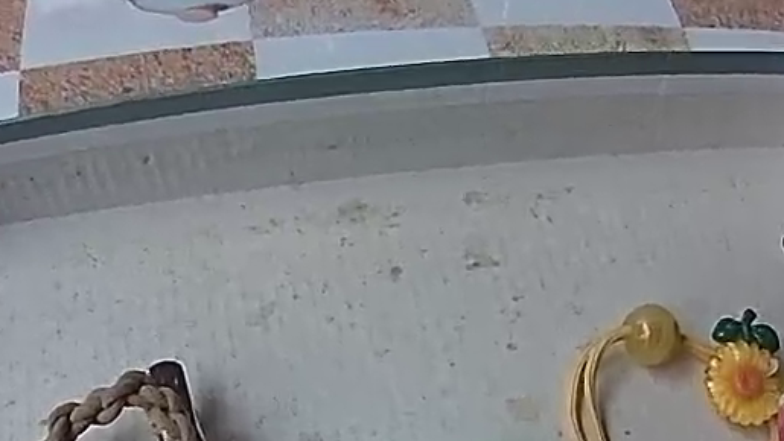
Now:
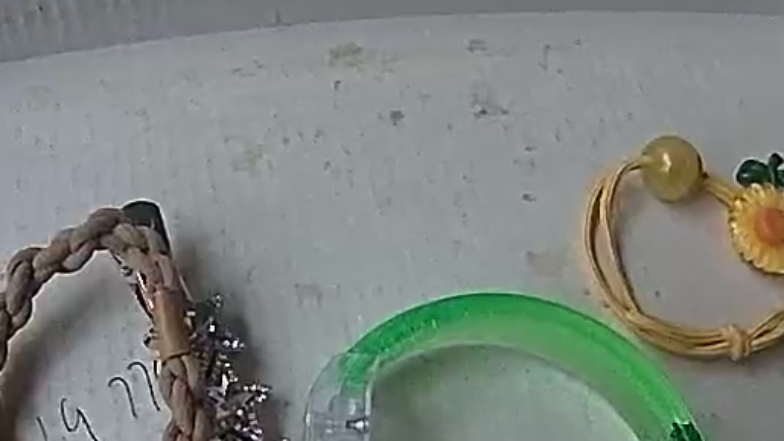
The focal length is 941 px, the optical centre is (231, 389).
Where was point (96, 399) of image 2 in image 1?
out of view
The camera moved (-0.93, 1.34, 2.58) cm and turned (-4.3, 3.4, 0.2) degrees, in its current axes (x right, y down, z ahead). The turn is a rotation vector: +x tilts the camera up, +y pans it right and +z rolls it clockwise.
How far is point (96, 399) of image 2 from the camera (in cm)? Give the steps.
In image 1: out of view, so can't triangulate
Depth by eye ≈ 16.4 cm
